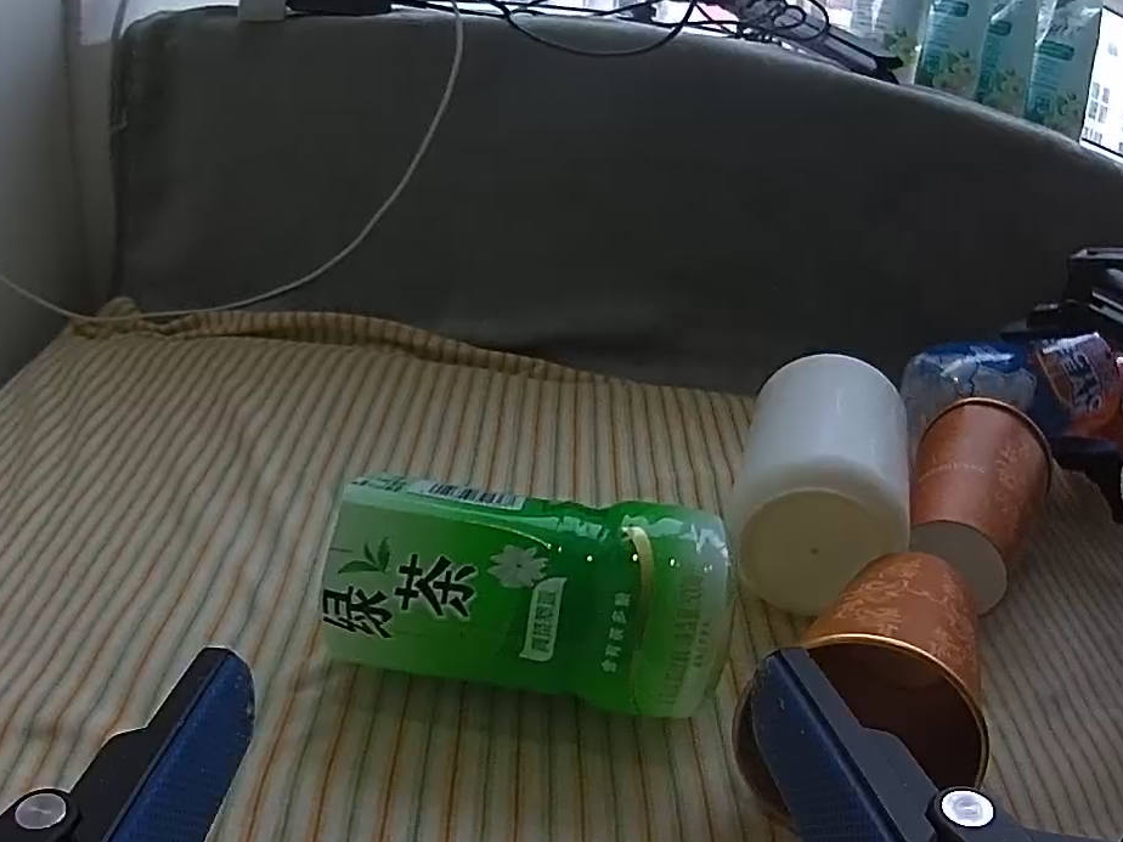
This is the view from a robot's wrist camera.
From the camera's view, which side of the green tea bottle @ (446, 582) should you push, left or right, to slide it away from the white cylinder @ (818, 499)?
Answer: right
If the green tea bottle @ (446, 582) were nudged slightly to the left from the camera's view, would the green tea bottle @ (446, 582) and the white cylinder @ (818, 499) end up further apart or closer together?
Answer: further apart
